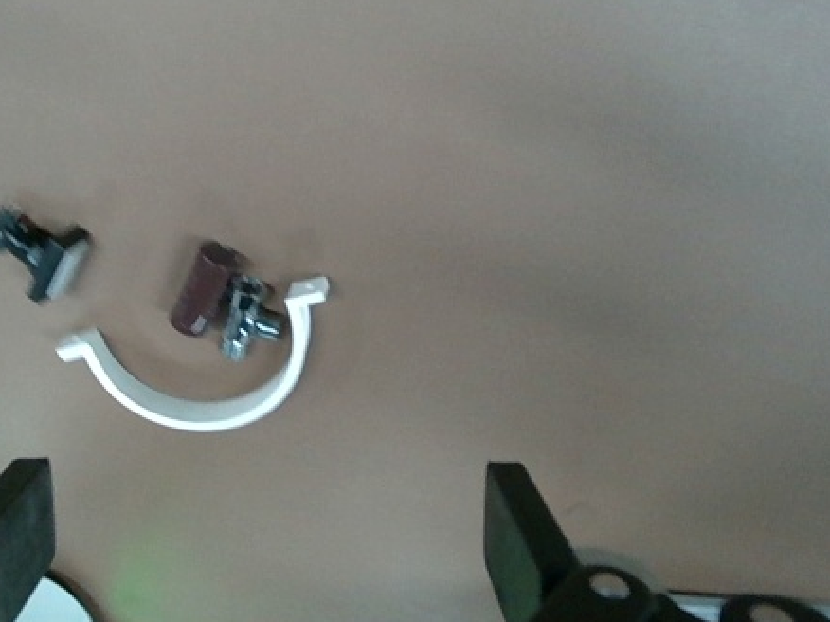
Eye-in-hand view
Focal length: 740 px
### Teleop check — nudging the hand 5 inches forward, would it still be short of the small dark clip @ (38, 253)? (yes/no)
Yes.

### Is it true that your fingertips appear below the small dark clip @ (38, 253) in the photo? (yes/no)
Yes.

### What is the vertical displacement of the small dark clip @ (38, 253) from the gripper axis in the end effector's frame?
0.6 inches up.

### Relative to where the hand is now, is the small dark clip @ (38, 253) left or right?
Left.

